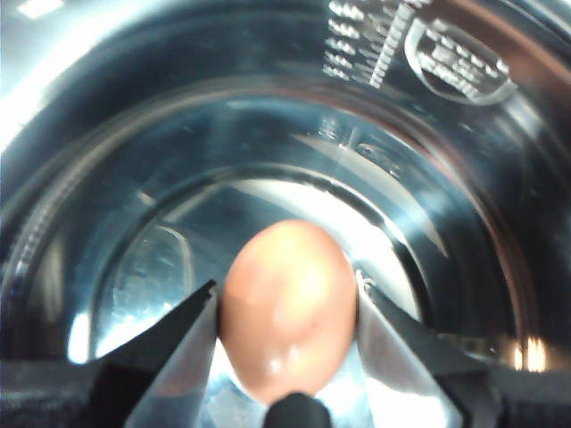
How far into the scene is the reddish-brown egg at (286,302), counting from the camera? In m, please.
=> Somewhere near 0.112 metres.
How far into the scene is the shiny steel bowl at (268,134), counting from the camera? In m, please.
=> Somewhere near 0.165 metres.
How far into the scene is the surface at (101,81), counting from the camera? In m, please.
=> Somewhere near 0.128 metres.
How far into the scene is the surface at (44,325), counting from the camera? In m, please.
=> Somewhere near 0.159 metres.
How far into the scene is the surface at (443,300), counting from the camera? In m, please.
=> Somewhere near 0.159 metres.
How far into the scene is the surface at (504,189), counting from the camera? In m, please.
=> Somewhere near 0.121 metres.
